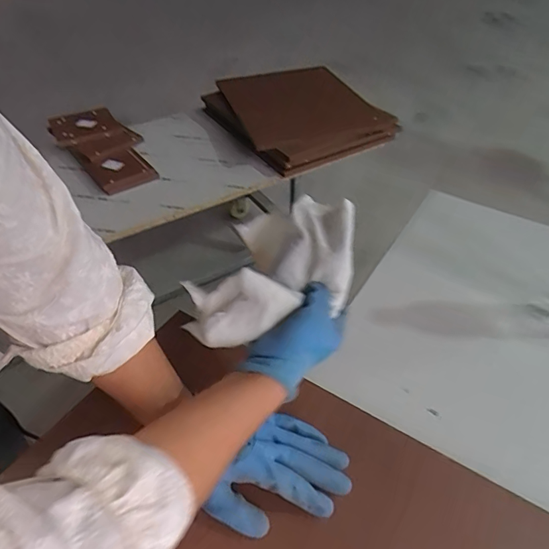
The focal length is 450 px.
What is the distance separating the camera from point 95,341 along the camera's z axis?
0.38 metres

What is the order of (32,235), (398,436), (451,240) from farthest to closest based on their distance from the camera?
(451,240) → (398,436) → (32,235)

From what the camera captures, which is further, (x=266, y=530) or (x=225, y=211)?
(x=225, y=211)

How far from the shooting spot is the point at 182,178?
1.47 meters

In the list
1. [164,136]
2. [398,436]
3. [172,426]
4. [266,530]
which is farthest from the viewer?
[164,136]

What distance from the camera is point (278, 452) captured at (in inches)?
17.82

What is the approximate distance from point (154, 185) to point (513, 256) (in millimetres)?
1080

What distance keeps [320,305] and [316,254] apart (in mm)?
63

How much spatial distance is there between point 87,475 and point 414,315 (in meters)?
0.50

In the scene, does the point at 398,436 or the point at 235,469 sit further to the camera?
the point at 398,436

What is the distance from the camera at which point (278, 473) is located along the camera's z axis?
0.43 metres

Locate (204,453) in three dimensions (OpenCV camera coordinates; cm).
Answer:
(-5.6, 14.4, 36.2)

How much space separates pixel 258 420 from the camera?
1.222ft

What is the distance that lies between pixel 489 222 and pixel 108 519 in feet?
2.51

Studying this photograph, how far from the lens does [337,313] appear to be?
47.6 centimetres

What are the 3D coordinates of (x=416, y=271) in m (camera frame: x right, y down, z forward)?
(0.225, -0.005, 0.712)

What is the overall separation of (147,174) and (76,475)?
4.213 feet

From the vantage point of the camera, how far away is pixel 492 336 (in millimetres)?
629

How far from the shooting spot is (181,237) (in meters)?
2.18

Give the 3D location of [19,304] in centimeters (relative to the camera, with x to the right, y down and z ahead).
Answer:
(-19.4, 2.3, 34.3)

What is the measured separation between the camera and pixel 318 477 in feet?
1.47

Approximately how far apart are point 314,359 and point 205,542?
0.645ft

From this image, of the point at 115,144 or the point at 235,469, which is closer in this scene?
the point at 235,469
